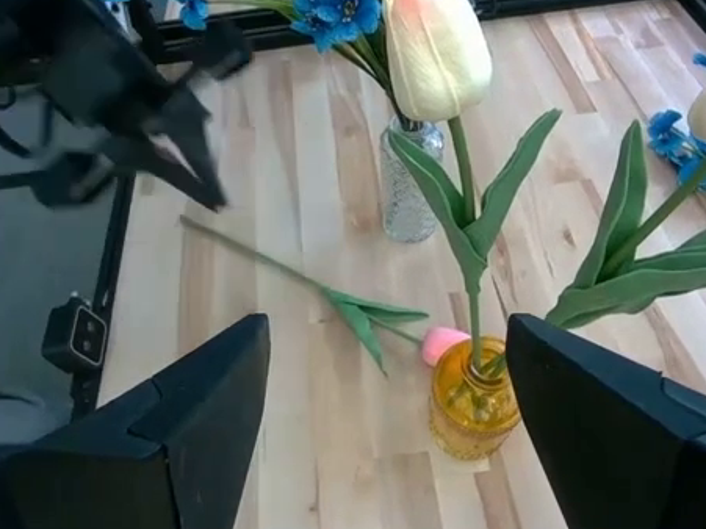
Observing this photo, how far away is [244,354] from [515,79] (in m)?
0.62

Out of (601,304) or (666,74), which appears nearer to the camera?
(601,304)

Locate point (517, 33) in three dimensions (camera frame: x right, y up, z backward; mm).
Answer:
(218, 306, -666)

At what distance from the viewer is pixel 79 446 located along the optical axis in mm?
56

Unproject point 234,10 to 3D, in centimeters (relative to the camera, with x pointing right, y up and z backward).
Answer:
(-17.0, 36.2, -71.3)

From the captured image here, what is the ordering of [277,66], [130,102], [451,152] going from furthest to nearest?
[277,66] > [451,152] > [130,102]

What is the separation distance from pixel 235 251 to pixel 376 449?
0.776 feet

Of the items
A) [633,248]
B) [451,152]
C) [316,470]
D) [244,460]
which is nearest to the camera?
[244,460]

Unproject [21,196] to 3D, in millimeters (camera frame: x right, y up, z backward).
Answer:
(-1135, 233, -1715)

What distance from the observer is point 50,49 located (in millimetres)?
287

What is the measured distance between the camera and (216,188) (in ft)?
1.29

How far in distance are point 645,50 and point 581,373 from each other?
2.306ft

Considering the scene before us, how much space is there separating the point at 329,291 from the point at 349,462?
0.498ft

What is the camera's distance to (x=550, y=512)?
1.212 feet

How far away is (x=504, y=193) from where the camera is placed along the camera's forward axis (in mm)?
203

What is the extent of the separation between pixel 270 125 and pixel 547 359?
0.56m

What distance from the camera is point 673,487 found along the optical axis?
0.06 m

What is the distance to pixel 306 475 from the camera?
395mm

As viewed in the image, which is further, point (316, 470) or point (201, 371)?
point (316, 470)

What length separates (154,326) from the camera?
1.553ft

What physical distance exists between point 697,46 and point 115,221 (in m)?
0.73

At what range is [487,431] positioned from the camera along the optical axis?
324mm

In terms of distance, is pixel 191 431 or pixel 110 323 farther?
pixel 110 323
